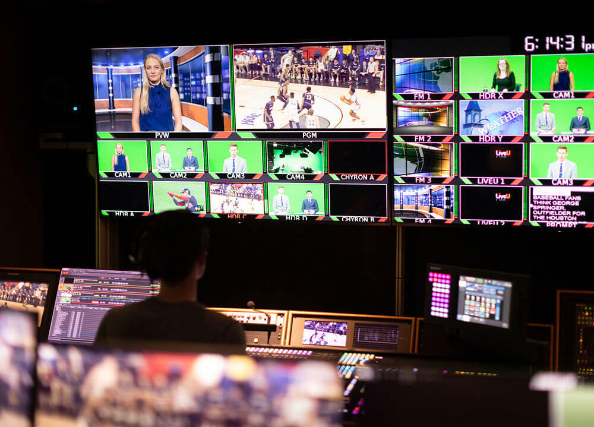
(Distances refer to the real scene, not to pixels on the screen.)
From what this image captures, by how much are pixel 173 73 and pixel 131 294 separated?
4.41 feet

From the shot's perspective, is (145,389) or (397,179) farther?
(397,179)

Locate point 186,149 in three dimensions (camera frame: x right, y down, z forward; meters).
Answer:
(-0.64, -0.37, 3.68)

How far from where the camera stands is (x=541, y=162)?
330cm

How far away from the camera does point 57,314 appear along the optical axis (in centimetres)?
310

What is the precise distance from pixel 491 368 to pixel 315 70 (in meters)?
1.93

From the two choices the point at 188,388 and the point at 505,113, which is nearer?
the point at 188,388

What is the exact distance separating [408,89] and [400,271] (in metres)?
1.05

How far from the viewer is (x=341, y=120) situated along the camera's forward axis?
11.4ft

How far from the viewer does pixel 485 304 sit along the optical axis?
2613mm

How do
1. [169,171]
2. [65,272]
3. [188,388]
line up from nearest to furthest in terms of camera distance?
[188,388], [65,272], [169,171]

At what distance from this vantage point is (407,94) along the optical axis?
11.1ft

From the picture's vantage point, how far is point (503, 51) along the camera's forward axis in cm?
328

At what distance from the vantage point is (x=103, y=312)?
3.04 meters

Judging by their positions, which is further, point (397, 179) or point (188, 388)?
point (397, 179)

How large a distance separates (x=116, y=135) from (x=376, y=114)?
155 centimetres

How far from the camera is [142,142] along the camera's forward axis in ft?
12.2

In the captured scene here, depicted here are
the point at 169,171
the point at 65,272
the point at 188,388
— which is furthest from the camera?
the point at 169,171

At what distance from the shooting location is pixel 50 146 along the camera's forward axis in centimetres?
405

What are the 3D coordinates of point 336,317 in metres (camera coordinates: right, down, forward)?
(0.20, 0.52, 3.13)

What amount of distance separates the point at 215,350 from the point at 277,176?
8.33 feet

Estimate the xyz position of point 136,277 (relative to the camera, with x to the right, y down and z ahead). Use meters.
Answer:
(-0.77, 0.31, 3.04)

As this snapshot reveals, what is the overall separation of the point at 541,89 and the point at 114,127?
7.88 feet
